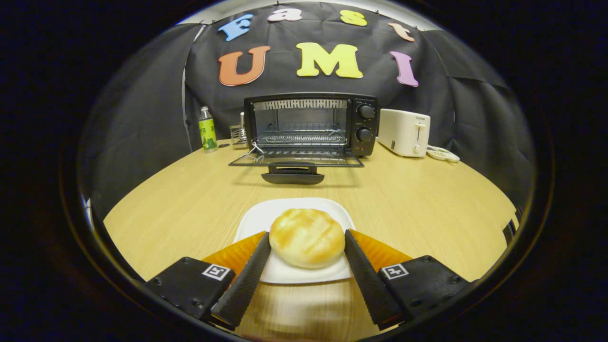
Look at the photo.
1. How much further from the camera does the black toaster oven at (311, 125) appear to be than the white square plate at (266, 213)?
340mm
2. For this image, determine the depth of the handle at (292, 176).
269mm
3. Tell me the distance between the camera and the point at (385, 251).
95mm
